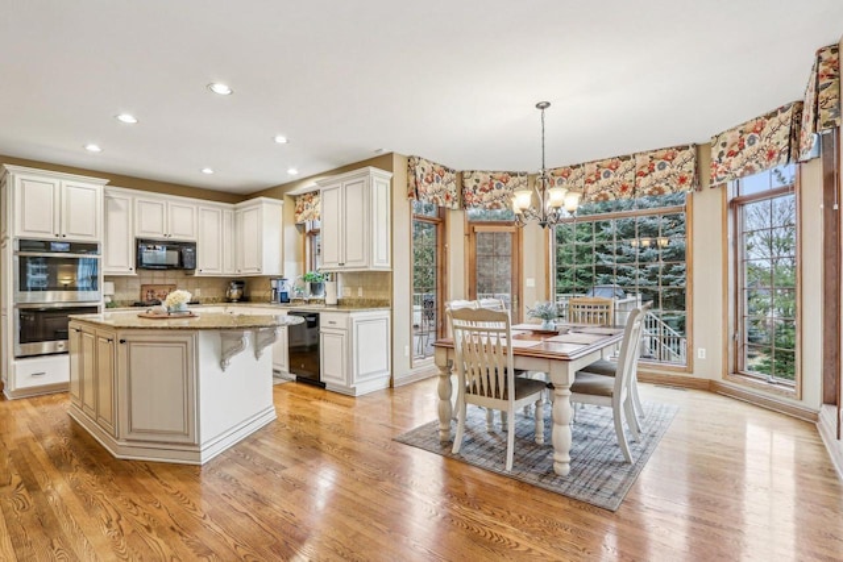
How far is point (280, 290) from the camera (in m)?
5.828
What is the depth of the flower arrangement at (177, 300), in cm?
336.1
